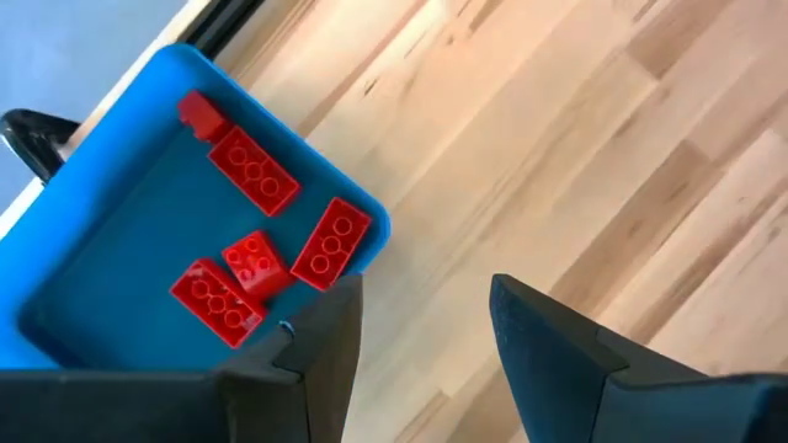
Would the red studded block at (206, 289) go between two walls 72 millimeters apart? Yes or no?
yes
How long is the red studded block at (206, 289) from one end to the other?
Estimated 6.5 centimeters.
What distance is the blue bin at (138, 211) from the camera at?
That's 31.1 centimeters.
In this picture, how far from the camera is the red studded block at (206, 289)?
It's roughly 29.3 centimeters from the lens.
